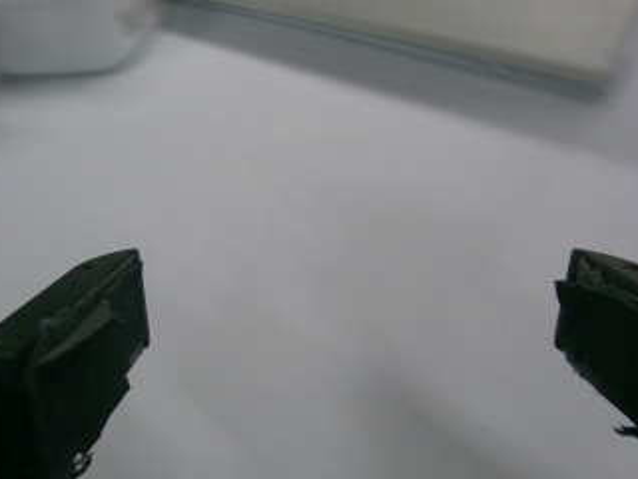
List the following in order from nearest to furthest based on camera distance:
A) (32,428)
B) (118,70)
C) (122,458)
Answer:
1. (32,428)
2. (122,458)
3. (118,70)

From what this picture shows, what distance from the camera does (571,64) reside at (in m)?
0.221

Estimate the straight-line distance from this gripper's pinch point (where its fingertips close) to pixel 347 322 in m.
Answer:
0.056

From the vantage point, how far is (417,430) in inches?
5.39

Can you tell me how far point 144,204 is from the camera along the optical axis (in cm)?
21.4

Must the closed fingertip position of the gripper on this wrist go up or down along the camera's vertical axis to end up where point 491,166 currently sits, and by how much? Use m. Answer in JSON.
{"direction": "up", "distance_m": 0.040}

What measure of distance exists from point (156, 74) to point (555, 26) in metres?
0.248

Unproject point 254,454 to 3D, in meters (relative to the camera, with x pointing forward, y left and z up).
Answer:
(0.138, 0.021, -0.068)

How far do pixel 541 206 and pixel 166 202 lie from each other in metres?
0.173

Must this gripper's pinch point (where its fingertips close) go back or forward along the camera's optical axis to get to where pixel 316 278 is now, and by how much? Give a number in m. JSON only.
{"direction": "forward", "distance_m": 0.064}

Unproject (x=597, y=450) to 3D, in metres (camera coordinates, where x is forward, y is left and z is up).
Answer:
(0.128, -0.082, -0.062)

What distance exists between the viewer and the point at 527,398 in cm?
13.9

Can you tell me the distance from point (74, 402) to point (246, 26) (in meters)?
0.312

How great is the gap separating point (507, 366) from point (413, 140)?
0.120 metres

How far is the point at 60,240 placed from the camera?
0.206 meters

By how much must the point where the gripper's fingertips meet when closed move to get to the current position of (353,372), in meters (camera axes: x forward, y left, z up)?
(0.038, -0.005, -0.040)

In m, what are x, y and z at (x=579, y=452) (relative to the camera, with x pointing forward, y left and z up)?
(0.128, -0.077, -0.063)

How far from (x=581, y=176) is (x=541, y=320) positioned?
0.078m

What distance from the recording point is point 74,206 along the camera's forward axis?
219 mm

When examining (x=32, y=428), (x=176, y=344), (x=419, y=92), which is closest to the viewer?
(x=32, y=428)

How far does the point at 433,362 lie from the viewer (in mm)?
150

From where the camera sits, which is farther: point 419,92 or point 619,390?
point 419,92

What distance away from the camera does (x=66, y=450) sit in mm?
64

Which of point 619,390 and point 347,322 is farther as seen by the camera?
point 347,322

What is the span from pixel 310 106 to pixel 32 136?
17.2 cm

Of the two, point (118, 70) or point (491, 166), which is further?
point (118, 70)

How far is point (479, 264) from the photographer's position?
0.564 ft
